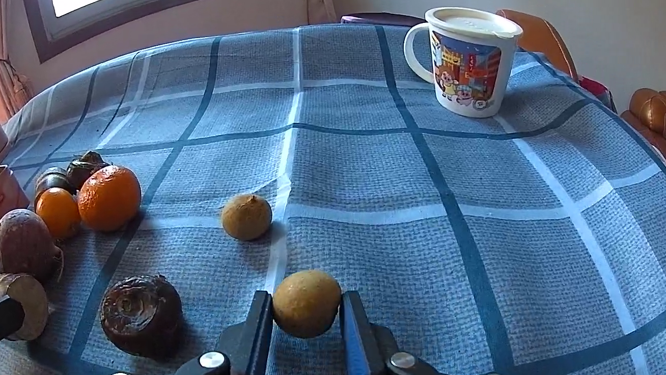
What depth would a depth sensor at the camera report for the dark wrinkled fruit at (140, 311)?
[A] 59 millimetres [B] 118 millimetres
B
Could you tell me how far apart the dark wrinkled fruit at (140, 311) and the small tan fruit at (306, 297) really are?
[A] 73 millimetres [B] 120 millimetres [C] 45 millimetres [D] 27 millimetres
A
Check whether the small tan fruit at (306, 297) measures more than 60 millimetres from side to side.
[A] Yes [B] No
B
